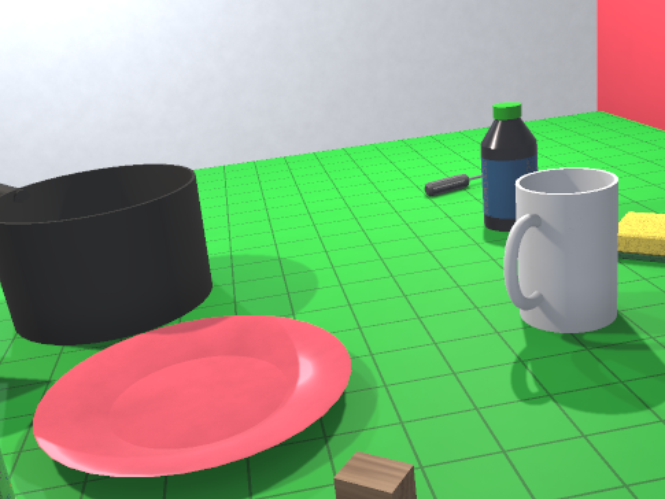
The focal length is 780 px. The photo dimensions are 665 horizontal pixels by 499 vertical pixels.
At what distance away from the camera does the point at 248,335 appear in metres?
0.64

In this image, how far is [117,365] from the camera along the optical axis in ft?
2.02

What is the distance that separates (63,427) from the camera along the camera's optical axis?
0.53m

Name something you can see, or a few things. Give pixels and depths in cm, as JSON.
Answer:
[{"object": "mug", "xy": [564, 250], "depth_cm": 58.2}, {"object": "screwdriver", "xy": [449, 184], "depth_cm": 100.1}, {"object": "pot", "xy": [91, 255], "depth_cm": 66.3}, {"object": "bottle", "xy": [505, 163], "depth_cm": 81.6}]

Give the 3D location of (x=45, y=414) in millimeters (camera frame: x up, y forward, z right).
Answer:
(-116, 545, -201)

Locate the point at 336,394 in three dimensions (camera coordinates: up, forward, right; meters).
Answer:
(-0.097, 0.523, 0.003)

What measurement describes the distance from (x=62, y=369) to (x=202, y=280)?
0.521ft

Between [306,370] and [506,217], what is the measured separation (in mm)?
355

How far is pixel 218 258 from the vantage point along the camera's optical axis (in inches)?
34.22

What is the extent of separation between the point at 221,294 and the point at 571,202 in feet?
1.17

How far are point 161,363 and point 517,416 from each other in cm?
28.4

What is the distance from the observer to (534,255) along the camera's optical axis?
0.60 m

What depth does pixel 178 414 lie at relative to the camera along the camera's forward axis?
54.8 centimetres

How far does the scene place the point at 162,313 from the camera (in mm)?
707

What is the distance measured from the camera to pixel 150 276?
27.22 inches

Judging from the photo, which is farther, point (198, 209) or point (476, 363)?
point (198, 209)
